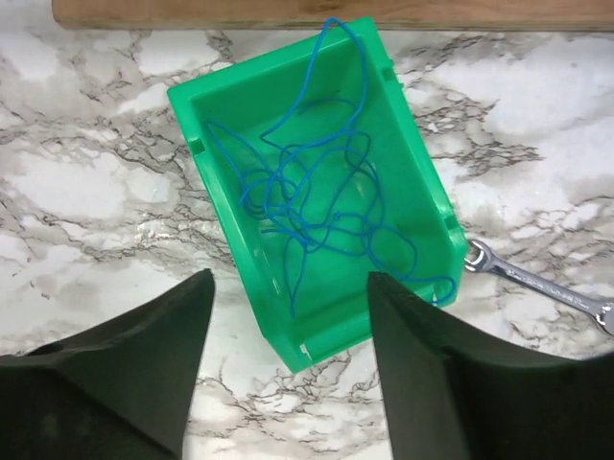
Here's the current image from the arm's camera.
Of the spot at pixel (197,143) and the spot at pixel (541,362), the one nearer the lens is the spot at pixel (541,362).
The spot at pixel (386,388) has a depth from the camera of 0.121 m.
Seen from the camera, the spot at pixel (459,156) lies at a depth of 0.290 m.
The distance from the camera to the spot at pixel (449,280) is 0.232 m.
